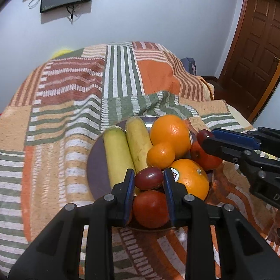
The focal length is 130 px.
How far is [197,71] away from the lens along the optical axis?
158.2 cm

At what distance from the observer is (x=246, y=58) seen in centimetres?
111.7

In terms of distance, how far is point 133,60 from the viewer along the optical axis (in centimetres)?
39.1

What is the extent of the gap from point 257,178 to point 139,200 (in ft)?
0.38

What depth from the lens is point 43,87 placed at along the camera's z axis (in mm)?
260

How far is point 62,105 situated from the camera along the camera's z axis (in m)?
0.26

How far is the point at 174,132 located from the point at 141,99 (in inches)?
6.42

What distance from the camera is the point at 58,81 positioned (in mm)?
275

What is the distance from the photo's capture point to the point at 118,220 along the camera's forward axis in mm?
65

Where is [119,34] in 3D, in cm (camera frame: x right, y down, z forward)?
(-19.8, -91.7, 87.3)

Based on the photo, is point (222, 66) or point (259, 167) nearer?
point (259, 167)

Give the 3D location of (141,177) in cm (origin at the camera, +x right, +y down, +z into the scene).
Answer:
(0.1, 3.4, 11.6)

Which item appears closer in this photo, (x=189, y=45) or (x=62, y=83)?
(x=62, y=83)

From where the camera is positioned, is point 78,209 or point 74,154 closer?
point 78,209

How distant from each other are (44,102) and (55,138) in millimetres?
110

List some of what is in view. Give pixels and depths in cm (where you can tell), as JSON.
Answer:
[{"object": "dark red plum", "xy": [149, 178], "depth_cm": 11.4}, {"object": "striped patchwork blanket", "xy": [63, 107], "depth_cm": 26.0}, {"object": "round dark plate", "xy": [98, 168], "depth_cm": 18.3}, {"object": "small mandarin", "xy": [160, 155], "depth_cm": 14.7}, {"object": "brown door", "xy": [257, 53]}]

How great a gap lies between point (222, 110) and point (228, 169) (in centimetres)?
18.5

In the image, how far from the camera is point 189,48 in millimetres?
1232
